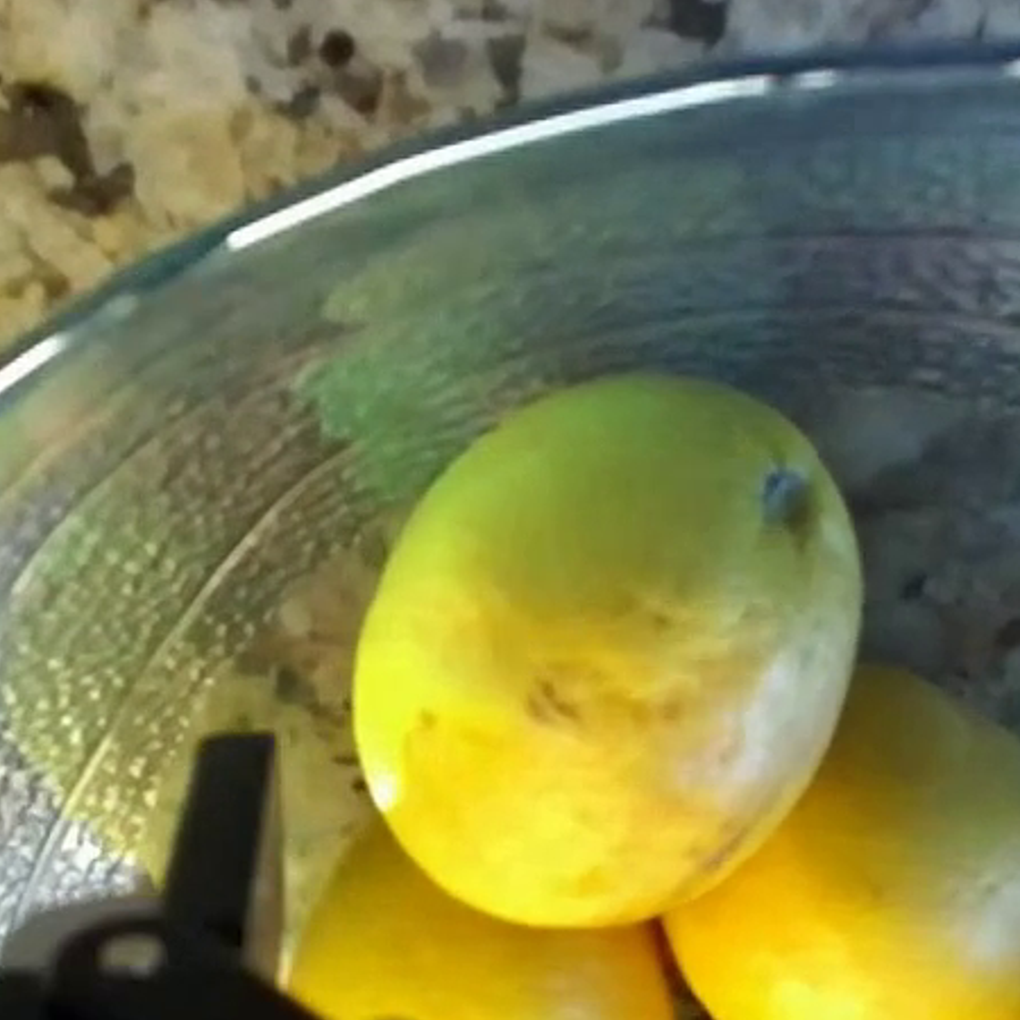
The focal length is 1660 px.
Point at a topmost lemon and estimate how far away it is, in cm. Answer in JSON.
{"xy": [615, 608], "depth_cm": 17.7}
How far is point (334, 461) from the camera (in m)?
0.208
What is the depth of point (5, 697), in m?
0.207
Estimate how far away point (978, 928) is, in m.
0.214
